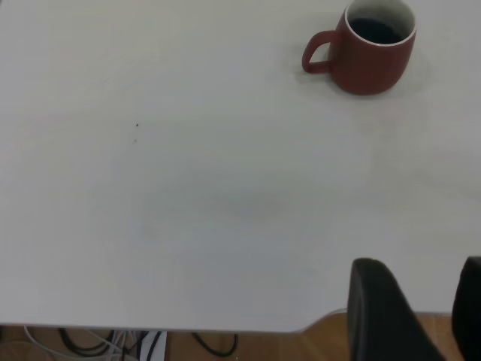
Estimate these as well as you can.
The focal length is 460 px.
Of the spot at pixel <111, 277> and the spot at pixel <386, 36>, the spot at pixel <111, 277> is lower.
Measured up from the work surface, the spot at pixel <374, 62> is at 6.9 cm.
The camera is 46.7 cm above the work surface.
